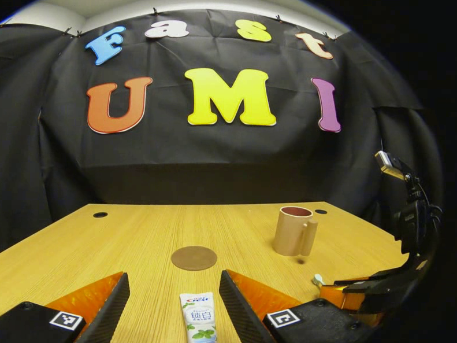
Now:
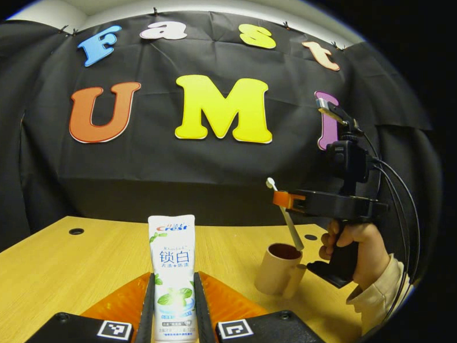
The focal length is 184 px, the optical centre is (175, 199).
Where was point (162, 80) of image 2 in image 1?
[171, 74]
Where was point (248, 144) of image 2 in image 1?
[255, 127]
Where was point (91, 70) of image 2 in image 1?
[103, 68]
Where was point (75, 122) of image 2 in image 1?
[92, 115]
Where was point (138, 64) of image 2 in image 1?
[148, 61]
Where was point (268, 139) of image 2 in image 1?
[272, 121]
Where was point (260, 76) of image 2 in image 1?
[260, 66]
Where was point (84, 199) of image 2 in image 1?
[105, 186]
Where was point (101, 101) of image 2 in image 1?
[116, 95]
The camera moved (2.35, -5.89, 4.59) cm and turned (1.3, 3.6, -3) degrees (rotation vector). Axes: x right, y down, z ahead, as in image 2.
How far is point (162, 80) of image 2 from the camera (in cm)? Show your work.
Match in image 1: (171, 74)
Lens distortion: too large to triangulate
Depth by eye: about 53.7 cm
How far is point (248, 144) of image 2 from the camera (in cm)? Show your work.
Match in image 1: (255, 127)
Lens distortion: too large to triangulate
Depth by eye: about 56.2 cm
